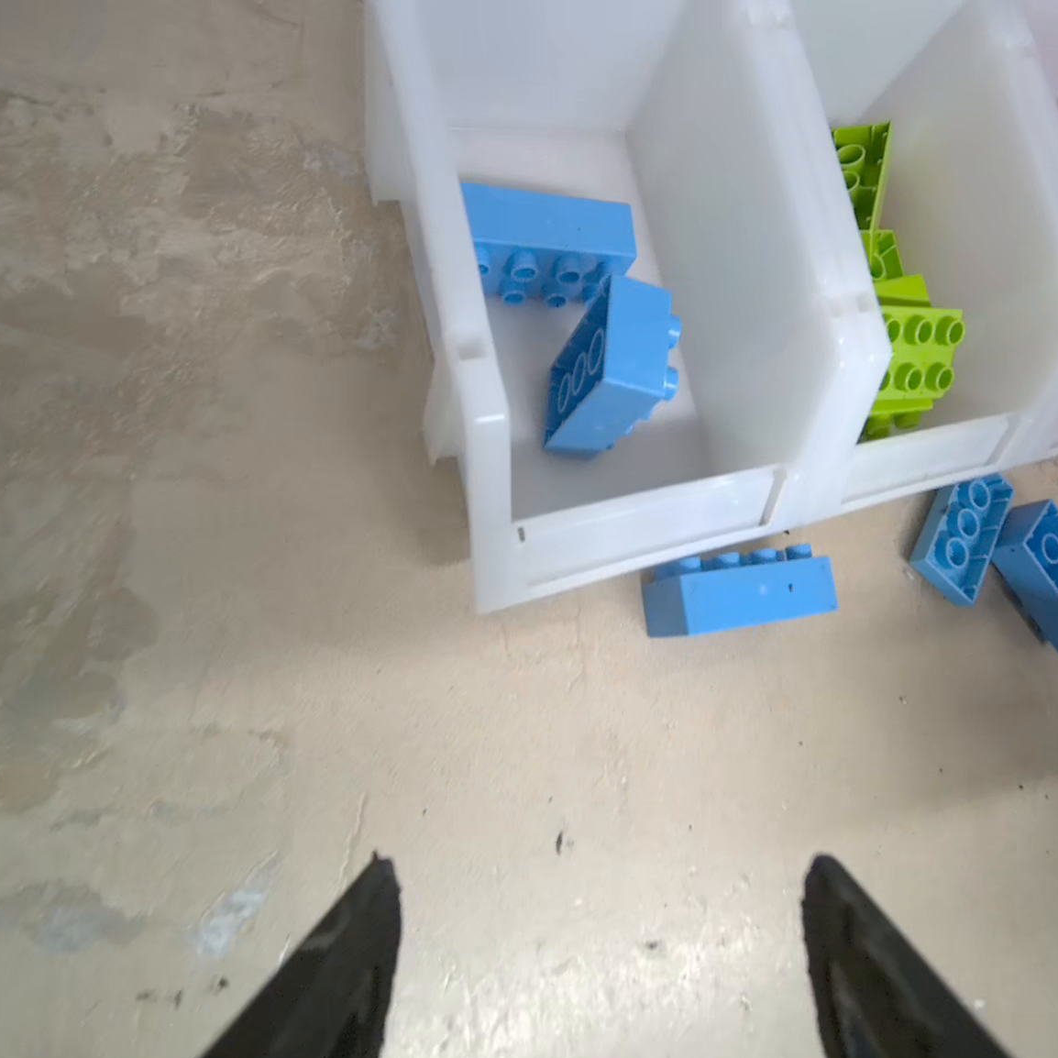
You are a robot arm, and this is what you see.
Does a tool sliding straight from the blue lego seen at x=956, y=544 to the light blue plastic brick seen at x=773, y=586 move toward the image's right edge?
Answer:
no
Tap the blue lego seen at x=956, y=544 on its right side, camera view. Does the blue lego seen at x=956, y=544 end up farther or closer, relative to the light blue plastic brick seen at x=773, y=586?
Answer:
closer
